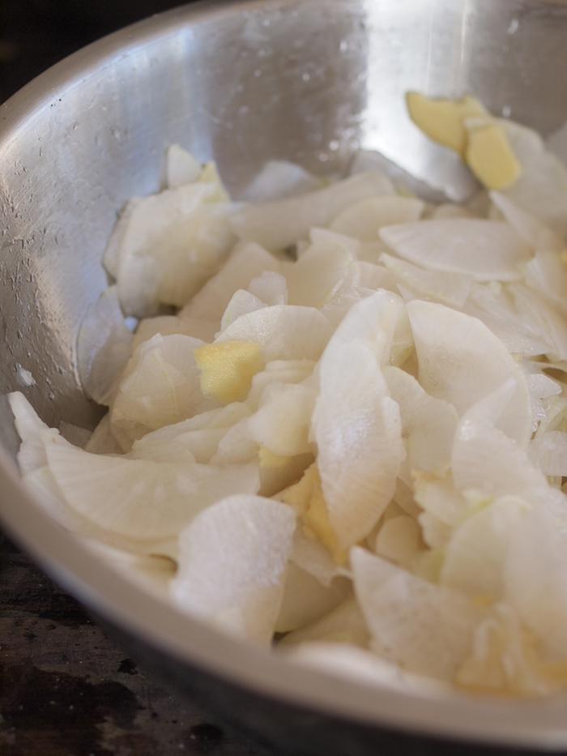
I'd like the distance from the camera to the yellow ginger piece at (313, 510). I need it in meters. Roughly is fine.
about 0.34 meters
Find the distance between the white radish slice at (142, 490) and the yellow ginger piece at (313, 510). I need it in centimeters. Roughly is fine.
about 5 centimeters
